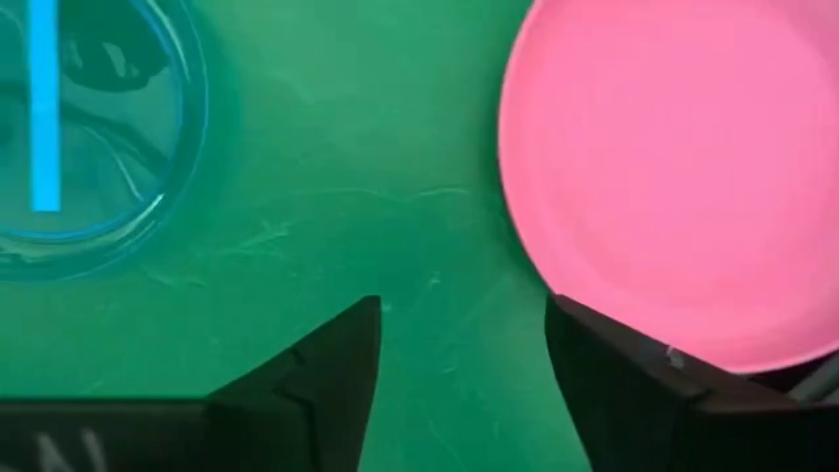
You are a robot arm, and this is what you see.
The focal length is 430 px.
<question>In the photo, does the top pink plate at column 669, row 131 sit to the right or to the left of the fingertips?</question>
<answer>right</answer>
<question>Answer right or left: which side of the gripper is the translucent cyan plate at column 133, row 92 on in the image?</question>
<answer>left</answer>
